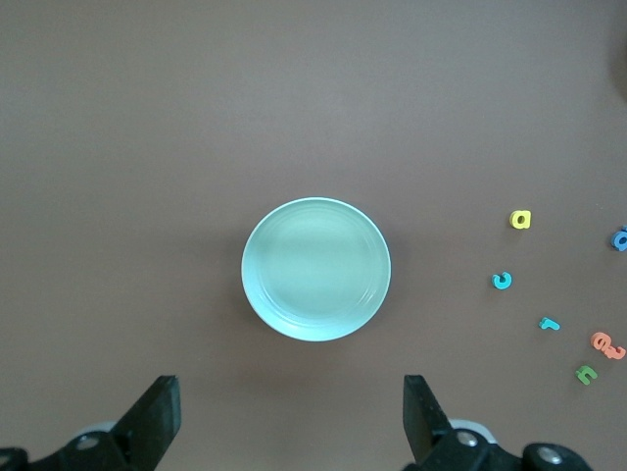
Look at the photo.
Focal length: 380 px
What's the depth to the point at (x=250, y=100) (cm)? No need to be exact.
48 cm
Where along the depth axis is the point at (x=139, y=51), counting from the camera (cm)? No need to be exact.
47 cm
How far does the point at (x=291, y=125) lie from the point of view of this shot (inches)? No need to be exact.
19 in
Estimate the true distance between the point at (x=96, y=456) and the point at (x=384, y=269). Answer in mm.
438 mm
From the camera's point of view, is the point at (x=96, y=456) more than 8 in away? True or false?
false
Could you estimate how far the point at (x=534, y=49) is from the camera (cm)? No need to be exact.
47 cm
